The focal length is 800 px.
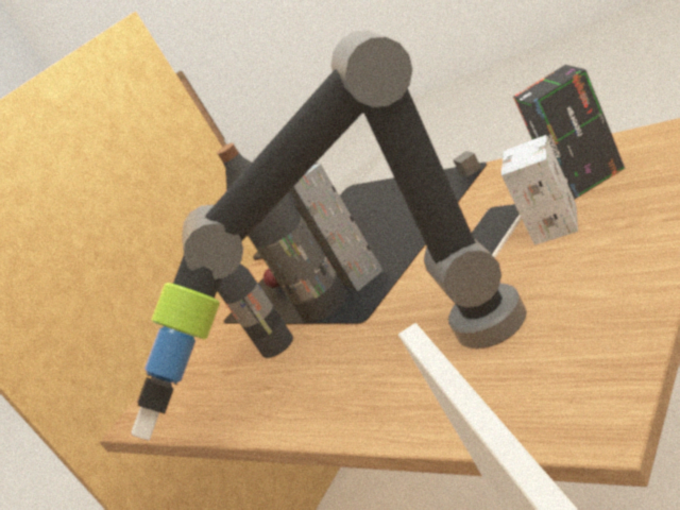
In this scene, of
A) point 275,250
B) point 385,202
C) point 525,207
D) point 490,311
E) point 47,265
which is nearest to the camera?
point 490,311

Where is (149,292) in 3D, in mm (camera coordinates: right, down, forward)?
(-386, 76, 1611)

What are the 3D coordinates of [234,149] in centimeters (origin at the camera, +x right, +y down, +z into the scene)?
(-15.8, -15.8, 119.1)

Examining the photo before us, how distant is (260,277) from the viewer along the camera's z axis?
1556mm

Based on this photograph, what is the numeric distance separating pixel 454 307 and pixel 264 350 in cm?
35.1

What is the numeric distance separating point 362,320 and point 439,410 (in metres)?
0.29

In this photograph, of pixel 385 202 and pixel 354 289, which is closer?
pixel 354 289

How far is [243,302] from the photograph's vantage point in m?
1.22

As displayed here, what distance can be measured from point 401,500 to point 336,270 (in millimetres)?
708

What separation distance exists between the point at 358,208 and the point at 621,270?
0.68 meters

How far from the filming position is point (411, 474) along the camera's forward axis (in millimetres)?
1829

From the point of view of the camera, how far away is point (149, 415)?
990 mm

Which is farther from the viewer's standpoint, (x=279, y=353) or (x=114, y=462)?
(x=114, y=462)

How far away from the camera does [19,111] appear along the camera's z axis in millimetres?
1447

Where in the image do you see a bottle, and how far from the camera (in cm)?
[255, 312], 123.1 cm

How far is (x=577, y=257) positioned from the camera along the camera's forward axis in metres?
1.07

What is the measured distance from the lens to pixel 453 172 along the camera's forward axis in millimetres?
1506

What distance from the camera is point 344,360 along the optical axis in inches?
45.38

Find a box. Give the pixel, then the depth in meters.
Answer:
(540, 190), 1.104 meters
